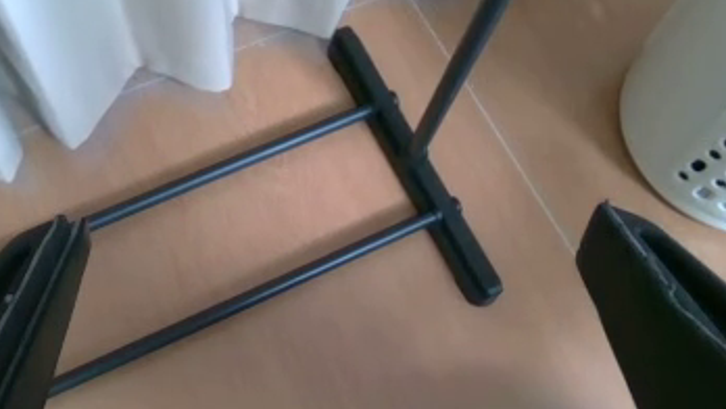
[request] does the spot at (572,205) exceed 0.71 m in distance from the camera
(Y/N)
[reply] Y
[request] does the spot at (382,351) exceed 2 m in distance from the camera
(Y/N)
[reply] N
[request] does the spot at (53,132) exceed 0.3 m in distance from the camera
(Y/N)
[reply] Y
